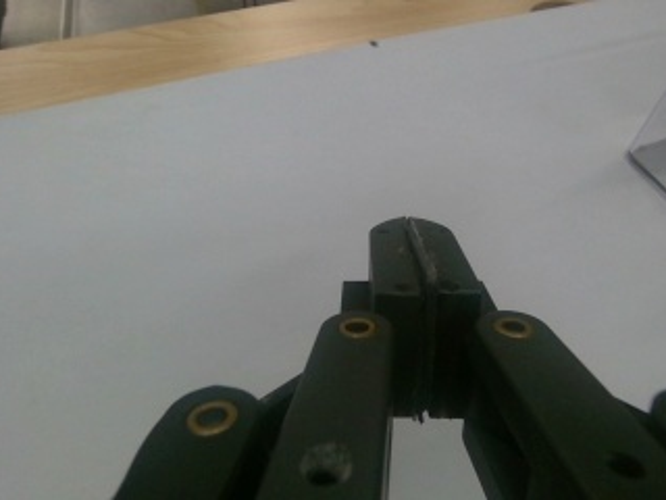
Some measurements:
How far is the spot at pixel <121, 194> from me, looking through this camera in centimetres?
Answer:
19.5
Need depth of the spot at pixel <540, 132> from the camera. In centimetres, please.
Answer:
21.1
Between the spot at pixel <15, 276> and the spot at pixel <446, 215>, how far is it in centimetres?
Answer:
16.6
Check whether the distance from the camera to the spot at pixel <446, 215> is below 10 cm.
Answer:
no
What depth does the camera see the spot at pixel <15, 453> at in centimetres?
Answer:
13.7
Tell me how far into the scene the spot at pixel <644, 132> sits, measured from the camera. In centimetres, please.
Answer:
20.5
the depth at the spot at pixel <15, 276> in centimetres?
Answer:
17.3
How far away from the viewer does the spot at pixel <15, 26> sit in centimetres?
Answer:
157.9
